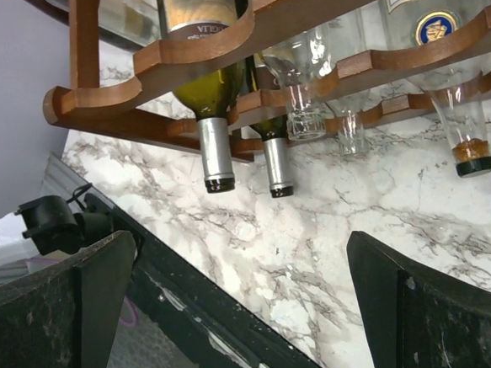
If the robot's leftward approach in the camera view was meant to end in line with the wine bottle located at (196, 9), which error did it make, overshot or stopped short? stopped short
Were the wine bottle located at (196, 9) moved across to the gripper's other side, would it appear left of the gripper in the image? no
